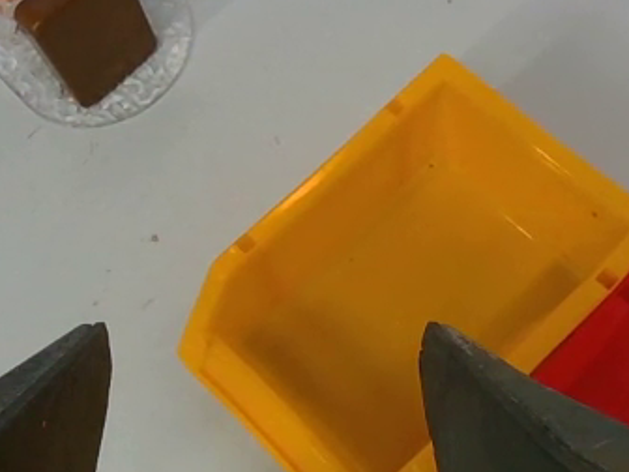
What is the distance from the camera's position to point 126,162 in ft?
1.36

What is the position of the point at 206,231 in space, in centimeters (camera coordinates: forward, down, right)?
(39.5, -0.2, -5.9)

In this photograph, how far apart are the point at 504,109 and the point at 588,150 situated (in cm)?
9.6

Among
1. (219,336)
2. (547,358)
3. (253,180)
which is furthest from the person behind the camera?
(253,180)

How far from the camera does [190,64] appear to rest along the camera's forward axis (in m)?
0.43

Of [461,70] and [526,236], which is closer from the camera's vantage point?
[461,70]

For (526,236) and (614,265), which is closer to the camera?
(614,265)

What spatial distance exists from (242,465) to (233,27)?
253mm

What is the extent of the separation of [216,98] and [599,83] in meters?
0.21

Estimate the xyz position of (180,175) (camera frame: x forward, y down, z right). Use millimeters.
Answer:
(409, -34, -75)

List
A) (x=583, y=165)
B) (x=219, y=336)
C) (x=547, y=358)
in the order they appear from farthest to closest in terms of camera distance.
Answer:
(x=219, y=336)
(x=583, y=165)
(x=547, y=358)

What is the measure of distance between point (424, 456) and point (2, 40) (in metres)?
0.35

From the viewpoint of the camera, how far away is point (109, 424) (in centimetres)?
36.2

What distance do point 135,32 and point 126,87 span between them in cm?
3.5

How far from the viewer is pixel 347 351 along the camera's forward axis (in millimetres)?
364

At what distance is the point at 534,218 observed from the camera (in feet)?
1.18

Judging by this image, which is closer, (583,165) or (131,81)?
(583,165)

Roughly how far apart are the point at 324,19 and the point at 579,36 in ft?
0.47

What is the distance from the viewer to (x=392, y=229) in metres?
0.38

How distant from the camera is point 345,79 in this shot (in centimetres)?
42.1

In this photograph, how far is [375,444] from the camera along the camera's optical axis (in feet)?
1.14

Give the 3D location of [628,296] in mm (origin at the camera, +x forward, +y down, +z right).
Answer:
(286, 23, 119)

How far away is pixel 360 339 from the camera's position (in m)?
0.37
